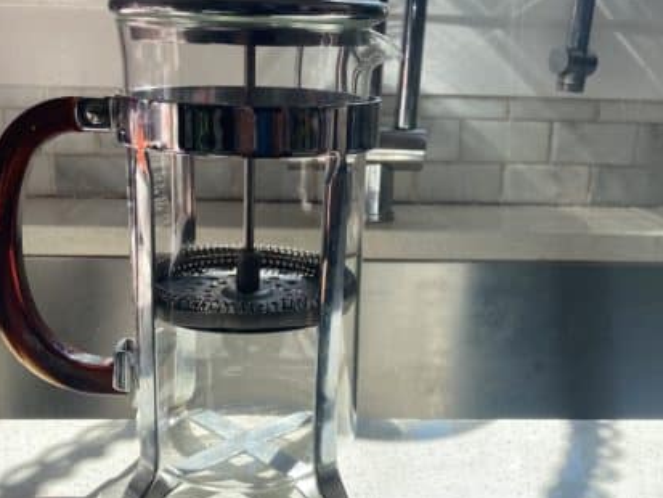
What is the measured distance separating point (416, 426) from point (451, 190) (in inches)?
24.9

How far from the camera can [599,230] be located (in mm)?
948

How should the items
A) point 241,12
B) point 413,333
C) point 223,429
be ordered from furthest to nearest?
point 413,333
point 223,429
point 241,12

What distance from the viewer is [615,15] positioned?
1.01 metres

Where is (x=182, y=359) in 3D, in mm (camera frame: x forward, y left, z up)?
(444, 84, -62)

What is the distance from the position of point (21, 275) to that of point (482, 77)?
2.46ft

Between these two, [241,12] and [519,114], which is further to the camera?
[519,114]

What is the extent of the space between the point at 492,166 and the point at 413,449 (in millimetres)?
680

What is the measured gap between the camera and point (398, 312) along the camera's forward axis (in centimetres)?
91

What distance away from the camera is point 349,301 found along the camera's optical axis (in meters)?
0.40

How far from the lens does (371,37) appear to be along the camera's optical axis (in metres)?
0.41

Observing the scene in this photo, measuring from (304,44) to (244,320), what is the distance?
15 cm

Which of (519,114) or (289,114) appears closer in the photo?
(289,114)

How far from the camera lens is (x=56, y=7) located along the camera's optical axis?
95cm

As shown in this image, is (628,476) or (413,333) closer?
(628,476)

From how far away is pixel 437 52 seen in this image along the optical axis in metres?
1.00

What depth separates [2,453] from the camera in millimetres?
424

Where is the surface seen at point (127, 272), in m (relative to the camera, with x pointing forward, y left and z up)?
(0.89, 0.23, -0.03)

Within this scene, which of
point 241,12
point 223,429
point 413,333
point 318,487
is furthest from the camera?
point 413,333

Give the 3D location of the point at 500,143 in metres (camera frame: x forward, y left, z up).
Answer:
(1.05, -0.23, 0.14)

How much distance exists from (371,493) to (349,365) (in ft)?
0.24

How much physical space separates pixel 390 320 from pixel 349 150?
569 mm

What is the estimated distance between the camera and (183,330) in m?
0.41
